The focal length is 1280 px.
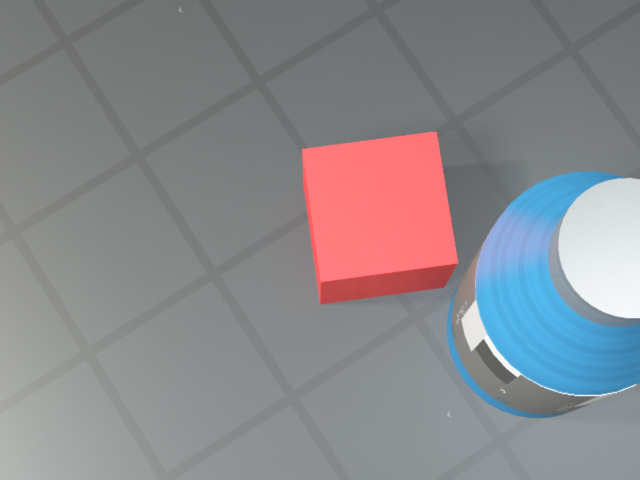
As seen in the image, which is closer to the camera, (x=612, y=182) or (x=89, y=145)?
(x=612, y=182)

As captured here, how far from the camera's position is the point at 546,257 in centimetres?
28.4

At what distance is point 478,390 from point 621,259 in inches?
4.49

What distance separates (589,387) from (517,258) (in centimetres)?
3.5

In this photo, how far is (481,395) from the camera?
377 mm

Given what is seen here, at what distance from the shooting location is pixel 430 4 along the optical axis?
0.408m

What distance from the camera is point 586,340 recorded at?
286mm

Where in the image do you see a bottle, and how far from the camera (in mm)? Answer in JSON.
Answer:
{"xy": [553, 298], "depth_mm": 284}

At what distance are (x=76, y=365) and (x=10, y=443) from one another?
3.0 cm

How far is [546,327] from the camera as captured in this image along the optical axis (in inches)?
11.38

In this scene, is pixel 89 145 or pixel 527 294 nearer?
pixel 527 294

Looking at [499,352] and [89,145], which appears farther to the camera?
[89,145]

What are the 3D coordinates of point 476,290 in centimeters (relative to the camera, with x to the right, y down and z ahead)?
(3.8, 1.2, 31.4)

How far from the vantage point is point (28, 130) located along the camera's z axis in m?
0.399

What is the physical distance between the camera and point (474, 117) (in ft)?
1.312

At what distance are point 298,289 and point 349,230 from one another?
0.137ft

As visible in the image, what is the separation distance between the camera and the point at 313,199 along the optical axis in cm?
35.5

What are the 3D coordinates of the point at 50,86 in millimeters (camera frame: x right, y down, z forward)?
(-84, -48, 402)
